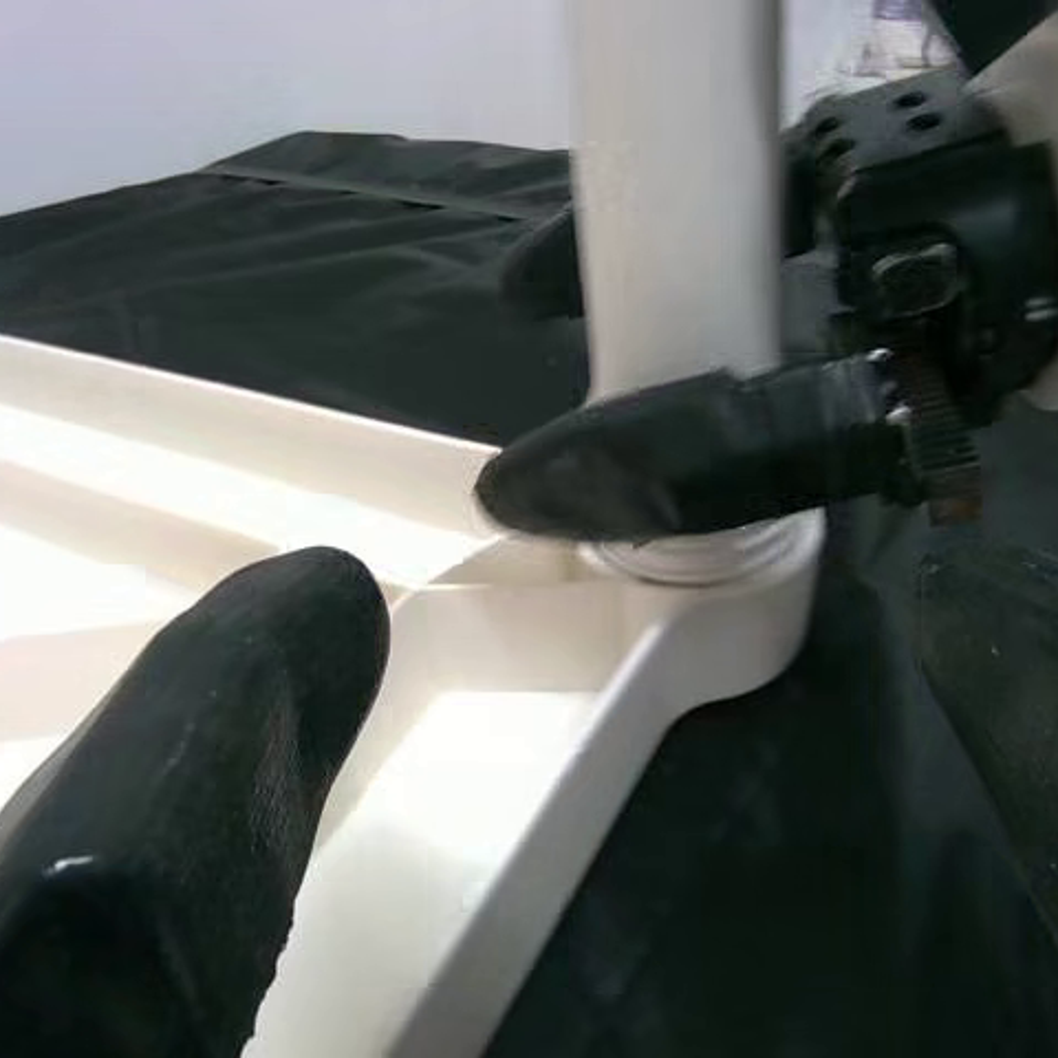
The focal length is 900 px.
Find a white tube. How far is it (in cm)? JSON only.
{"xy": [679, 76], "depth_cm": 13.9}
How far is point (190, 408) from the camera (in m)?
0.251
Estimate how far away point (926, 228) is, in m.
0.141
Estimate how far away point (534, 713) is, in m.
0.196
